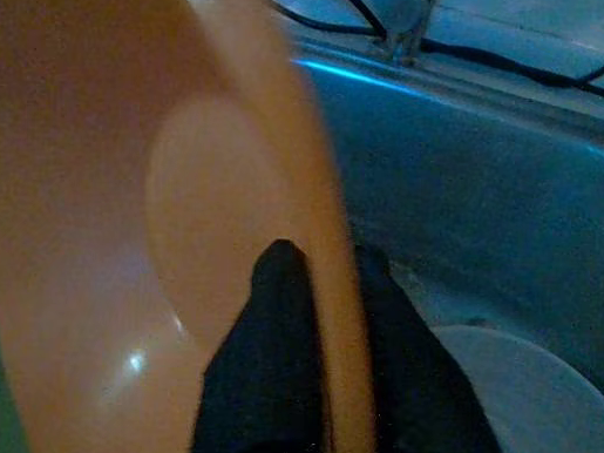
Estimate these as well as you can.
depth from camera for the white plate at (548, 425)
The estimated depth of the white plate at (548, 425) from the camera is 11 in.
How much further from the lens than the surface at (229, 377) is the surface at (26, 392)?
The surface at (26, 392) is more remote from the camera than the surface at (229, 377) by 5 in.
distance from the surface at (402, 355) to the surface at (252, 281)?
The segment joining the surface at (402, 355) and the surface at (252, 281) has a length of 1 in.
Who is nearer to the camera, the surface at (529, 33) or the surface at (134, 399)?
Between the surface at (529, 33) and the surface at (134, 399), the lens is nearest to the surface at (134, 399).
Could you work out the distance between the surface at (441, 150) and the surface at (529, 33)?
The distance separating the surface at (441, 150) and the surface at (529, 33) is roughly 5 in.
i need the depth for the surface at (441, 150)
The camera is separated from the surface at (441, 150) by 13 in.
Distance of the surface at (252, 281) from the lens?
In camera coordinates, the surface at (252, 281) has a depth of 3 in.
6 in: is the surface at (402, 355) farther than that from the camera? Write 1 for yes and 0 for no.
0
